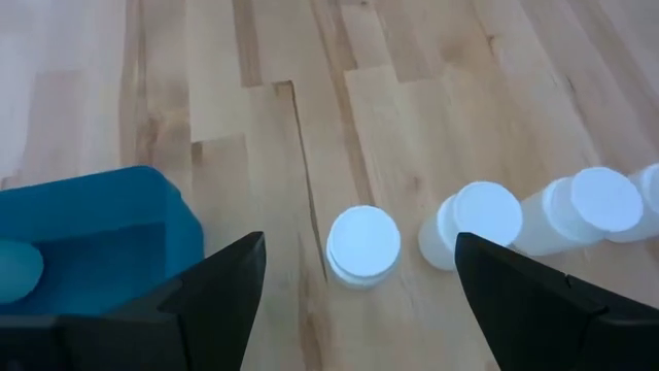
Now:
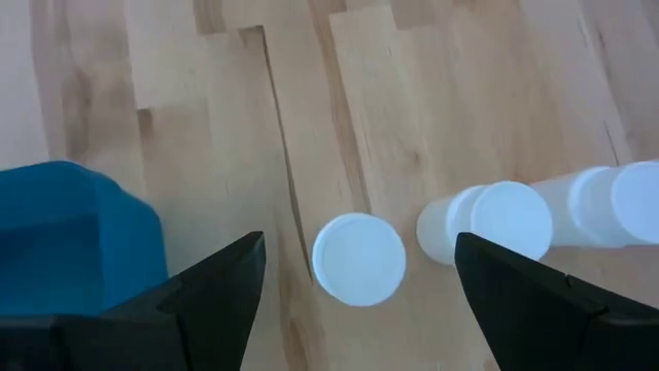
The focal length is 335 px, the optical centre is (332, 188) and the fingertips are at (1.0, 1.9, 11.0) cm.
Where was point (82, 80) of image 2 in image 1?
[152, 122]
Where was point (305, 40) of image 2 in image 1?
[325, 91]
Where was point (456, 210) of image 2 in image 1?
[444, 213]
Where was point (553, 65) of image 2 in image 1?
[530, 106]
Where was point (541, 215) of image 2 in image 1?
[510, 209]
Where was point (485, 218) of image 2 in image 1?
[464, 212]
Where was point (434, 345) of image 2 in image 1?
[437, 347]
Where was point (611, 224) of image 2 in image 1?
[575, 218]
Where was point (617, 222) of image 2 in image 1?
[581, 218]
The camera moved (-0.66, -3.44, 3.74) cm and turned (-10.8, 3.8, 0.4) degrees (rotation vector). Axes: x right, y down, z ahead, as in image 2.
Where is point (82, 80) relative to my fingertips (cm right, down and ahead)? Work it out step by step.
Same point in image 1: (152, 122)
Lens distortion: small
With the camera's turn undone = (152, 122) rotated by (10.8, -3.8, -0.4) degrees = (110, 50)
Disparity in y = 50 - 80 = -30 px
Pixels from centre = 50 - 188 = -138 px
Depth = (focal length * move down - pixels from centre * move ahead) / disparity = (335 * (-3.44) - (-138) * 3.74) / (-30) = (-1152.4 - (-516.12)) / (-30) = -636.28 / (-30) = 21.2 cm
Right of the camera ≈ -16.1 cm
Down from the camera ≈ -6.9 cm
Offset = (right, down, depth) - fingertips = (-16.1, -6.9, 21.2) - (1.0, 1.9, 11.0) = (-17.1, -8.8, 10.2) cm
Would the fingertips close on that exact spot? no
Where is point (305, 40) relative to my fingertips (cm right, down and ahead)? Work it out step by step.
Same point in image 1: (325, 91)
Lens distortion: small
With the camera's turn undone = (325, 91) rotated by (10.8, -3.8, -0.4) degrees = (300, 17)
Disparity in y = 17 - 40 = -23 px
Pixels from centre = 17 - 188 = -171 px
Depth = (focal length * move down - pixels from centre * move ahead) / disparity = (335 * (-3.44) - (-171) * 3.74) / (-23) = (-1152.4 - (-639.54)) / (-23) = -512.86 / (-23) = 22.3 cm
Right of the camera = (x - centre x) * depth / focal length = (305 - 332) * 22.3 / 335 = -1.8 cm
Down from the camera = (y - centre y) * depth / focal length = (40 - 188) * 22.3 / 335 = -9.9 cm
Offset = (right, down, depth) - fingertips = (-1.8, -9.9, 22.3) - (1.0, 1.9, 11.0) = (-2.8, -11.8, 11.3) cm
Would the fingertips close on that exact spot? no
